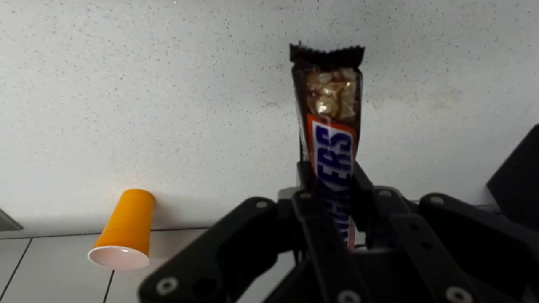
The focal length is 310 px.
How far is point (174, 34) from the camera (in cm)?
34.4
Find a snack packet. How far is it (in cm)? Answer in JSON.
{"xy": [334, 144], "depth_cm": 14.1}
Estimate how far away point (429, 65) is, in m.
0.39
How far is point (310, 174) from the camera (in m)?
0.15
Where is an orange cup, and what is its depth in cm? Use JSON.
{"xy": [128, 223], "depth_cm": 49.8}
